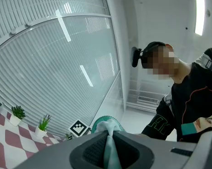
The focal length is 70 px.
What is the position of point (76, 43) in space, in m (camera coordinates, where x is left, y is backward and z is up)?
(0.251, -0.554, 0.370)

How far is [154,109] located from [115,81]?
7.620 feet

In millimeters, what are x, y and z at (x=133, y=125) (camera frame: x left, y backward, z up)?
(-1152, -2410, -1663)

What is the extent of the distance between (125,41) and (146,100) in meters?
2.277

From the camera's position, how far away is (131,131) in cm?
222.9

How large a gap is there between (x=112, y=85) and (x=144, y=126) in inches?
95.93

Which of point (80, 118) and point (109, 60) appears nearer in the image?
point (80, 118)

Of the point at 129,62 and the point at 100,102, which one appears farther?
the point at 129,62

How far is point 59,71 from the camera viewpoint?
453 millimetres

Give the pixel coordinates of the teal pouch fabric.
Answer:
(111, 157)

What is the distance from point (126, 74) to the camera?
214.6 centimetres

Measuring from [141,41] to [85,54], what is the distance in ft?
6.185

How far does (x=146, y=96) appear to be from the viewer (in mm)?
2859

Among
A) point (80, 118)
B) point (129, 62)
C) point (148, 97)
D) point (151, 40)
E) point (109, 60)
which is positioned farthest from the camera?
point (148, 97)

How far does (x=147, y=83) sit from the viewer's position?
8.158ft

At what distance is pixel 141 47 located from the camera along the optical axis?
1832mm

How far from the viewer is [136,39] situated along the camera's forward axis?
1799mm

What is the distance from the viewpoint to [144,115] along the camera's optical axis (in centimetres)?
263.6
